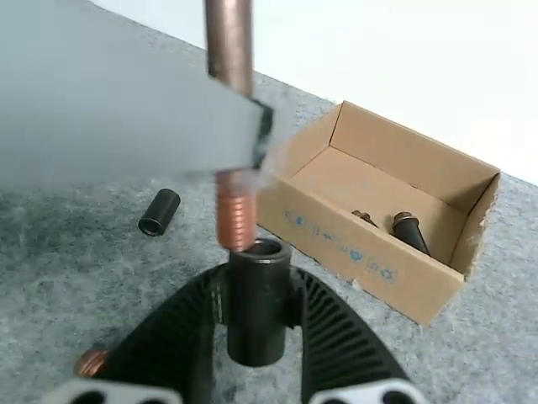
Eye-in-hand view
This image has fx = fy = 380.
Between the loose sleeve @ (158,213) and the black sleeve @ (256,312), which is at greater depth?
the loose sleeve
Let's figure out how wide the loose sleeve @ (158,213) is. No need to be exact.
2cm
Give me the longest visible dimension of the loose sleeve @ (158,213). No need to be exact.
4cm
